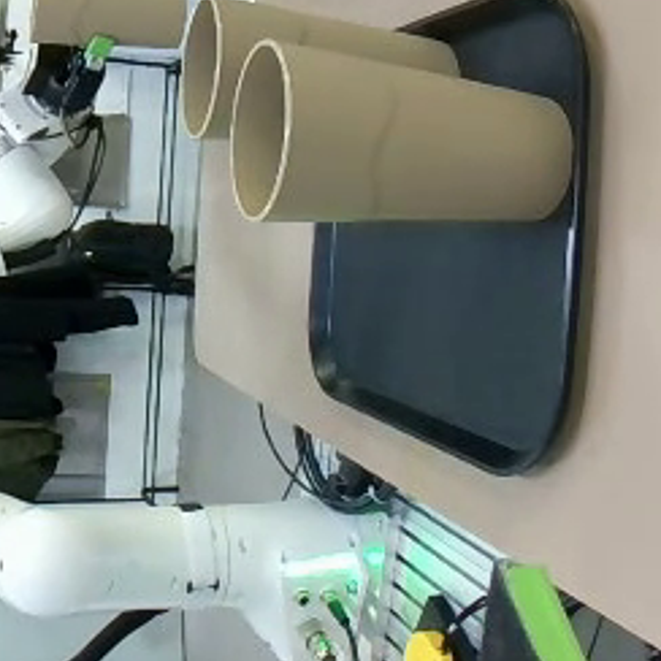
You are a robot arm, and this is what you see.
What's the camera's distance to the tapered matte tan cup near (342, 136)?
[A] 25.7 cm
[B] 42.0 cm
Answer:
B
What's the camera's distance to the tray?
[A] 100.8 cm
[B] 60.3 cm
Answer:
B
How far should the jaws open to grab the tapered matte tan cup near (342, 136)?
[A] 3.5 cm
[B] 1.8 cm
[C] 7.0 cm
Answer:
C
